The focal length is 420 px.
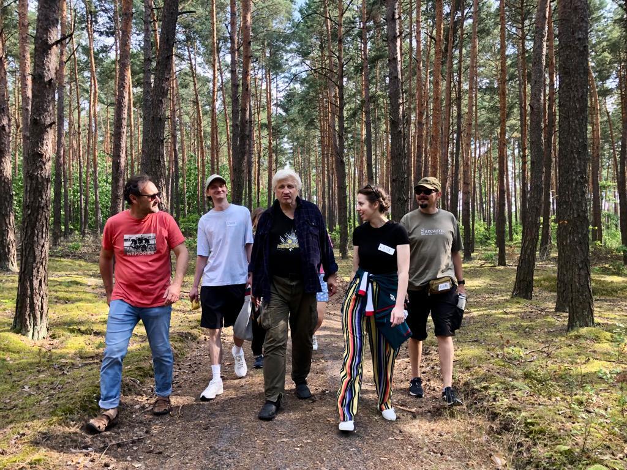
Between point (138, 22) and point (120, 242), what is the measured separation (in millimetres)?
20832

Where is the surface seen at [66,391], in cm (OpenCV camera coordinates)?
(-237, 150, 399)

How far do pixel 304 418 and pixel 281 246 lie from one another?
1562 millimetres

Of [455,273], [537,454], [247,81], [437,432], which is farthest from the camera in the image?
[247,81]

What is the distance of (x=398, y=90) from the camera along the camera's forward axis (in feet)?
26.8

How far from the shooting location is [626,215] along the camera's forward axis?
16.5m

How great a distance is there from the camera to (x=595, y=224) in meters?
20.6

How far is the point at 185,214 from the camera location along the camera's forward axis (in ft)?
98.8

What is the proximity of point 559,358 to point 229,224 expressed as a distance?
419cm

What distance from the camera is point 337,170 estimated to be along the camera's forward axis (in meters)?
17.7

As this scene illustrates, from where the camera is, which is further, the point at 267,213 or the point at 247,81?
the point at 247,81

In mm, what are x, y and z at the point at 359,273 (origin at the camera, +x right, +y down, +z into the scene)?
(422, 355, 3793)

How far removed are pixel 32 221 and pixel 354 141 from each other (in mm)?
26313

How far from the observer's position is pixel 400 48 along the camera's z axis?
9477 mm

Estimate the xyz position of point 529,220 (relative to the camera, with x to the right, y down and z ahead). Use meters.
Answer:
(4.86, -0.34, 9.34)

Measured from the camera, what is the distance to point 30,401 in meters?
3.83

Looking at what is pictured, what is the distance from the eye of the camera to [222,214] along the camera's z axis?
14.7ft

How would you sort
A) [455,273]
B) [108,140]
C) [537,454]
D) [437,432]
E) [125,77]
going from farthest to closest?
[108,140] → [125,77] → [455,273] → [437,432] → [537,454]

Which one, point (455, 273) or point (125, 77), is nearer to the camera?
point (455, 273)

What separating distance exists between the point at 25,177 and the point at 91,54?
787 inches

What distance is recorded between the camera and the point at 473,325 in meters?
7.13

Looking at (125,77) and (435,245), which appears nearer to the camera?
(435,245)

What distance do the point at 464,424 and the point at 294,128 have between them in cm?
3134
